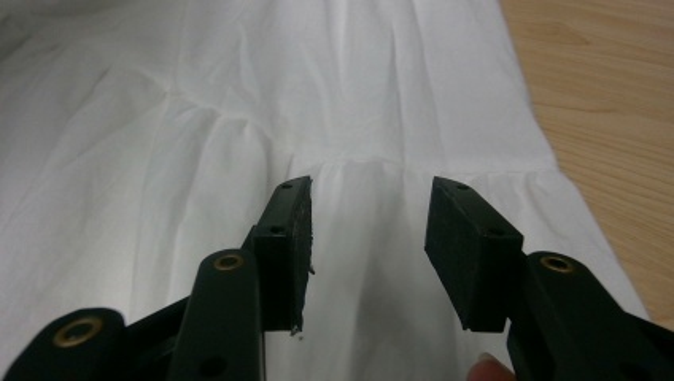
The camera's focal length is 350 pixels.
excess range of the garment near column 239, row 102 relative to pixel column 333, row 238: 44 mm
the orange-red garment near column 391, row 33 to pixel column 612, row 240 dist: not in view
